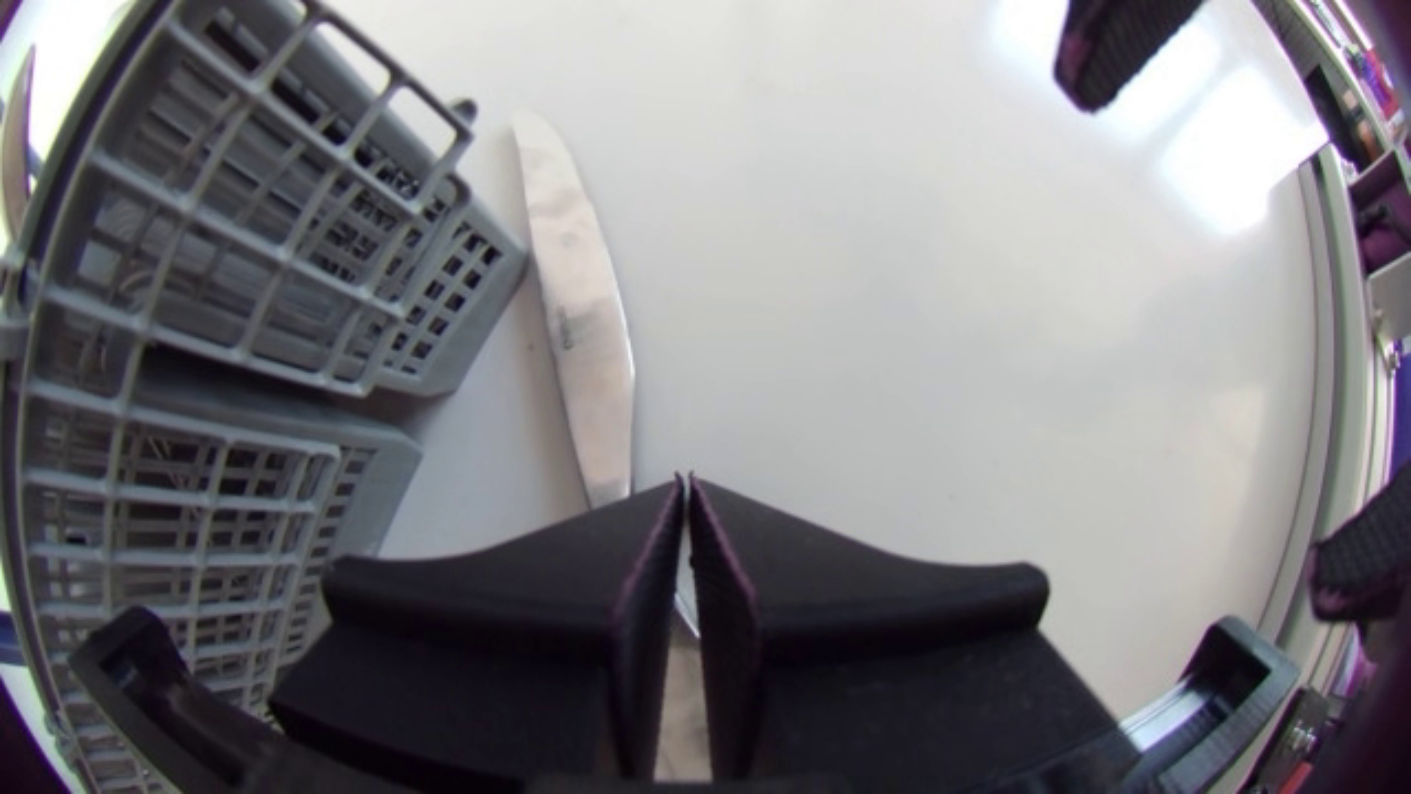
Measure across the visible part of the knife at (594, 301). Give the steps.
Actual span ≈ 2.1 cm
Edge pixels: (545, 312), (621, 296)
Span in pixels = √((621 − 545)² + (312 − 296)²) = 78 px
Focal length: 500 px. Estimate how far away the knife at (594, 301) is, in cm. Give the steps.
Depth = focal length × actual span ÷ span in pixels = 500 × 2.1 ÷ 78 = 13.5 cm
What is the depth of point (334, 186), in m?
0.07
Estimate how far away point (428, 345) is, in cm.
11.1
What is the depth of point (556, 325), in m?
0.13
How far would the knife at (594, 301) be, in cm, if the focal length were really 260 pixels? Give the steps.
Depth = focal length × actual span ÷ span in pixels = 260 × 2.1 ÷ 78 = 7.0 cm
